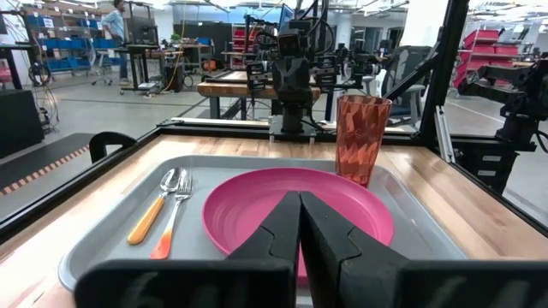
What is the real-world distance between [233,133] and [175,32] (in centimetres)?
520.5

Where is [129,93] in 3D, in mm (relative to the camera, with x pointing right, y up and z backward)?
(-2756, 1181, -5196)

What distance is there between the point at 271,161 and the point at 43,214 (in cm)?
37.9

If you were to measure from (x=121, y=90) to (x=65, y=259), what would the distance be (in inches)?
225.79

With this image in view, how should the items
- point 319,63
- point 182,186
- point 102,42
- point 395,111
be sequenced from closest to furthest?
1. point 182,186
2. point 319,63
3. point 395,111
4. point 102,42

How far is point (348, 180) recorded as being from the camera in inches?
17.94

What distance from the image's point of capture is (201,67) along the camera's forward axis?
5.421m

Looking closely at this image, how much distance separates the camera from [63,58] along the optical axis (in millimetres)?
4711

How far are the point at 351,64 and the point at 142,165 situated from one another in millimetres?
1502

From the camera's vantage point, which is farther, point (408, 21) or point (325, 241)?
point (408, 21)

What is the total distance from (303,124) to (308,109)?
2.28 inches

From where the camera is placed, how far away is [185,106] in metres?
4.427

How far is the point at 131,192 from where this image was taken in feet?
1.413

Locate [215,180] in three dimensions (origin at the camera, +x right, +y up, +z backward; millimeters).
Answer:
(-113, -46, -518)

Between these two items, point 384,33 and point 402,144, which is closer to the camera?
point 402,144

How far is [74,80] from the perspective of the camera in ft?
17.176

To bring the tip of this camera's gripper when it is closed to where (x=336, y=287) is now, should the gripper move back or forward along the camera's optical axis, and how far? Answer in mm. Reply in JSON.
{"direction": "back", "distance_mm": 46}

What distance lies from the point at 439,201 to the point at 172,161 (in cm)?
50.1

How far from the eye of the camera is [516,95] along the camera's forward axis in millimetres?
681

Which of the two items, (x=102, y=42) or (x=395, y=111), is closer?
(x=395, y=111)

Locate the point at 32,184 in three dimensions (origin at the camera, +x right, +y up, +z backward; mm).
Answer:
(-1895, -220, -2138)

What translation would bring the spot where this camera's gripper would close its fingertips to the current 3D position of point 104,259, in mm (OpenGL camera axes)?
(-211, -102, -212)

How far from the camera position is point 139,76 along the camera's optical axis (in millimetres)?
5294

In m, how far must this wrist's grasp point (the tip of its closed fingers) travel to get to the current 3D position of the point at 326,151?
0.592

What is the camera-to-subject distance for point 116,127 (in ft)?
10.921

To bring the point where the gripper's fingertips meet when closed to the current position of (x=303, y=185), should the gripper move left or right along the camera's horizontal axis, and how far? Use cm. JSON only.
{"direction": "right", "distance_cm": 3.8}

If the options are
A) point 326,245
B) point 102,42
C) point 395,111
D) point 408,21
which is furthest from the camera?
point 102,42
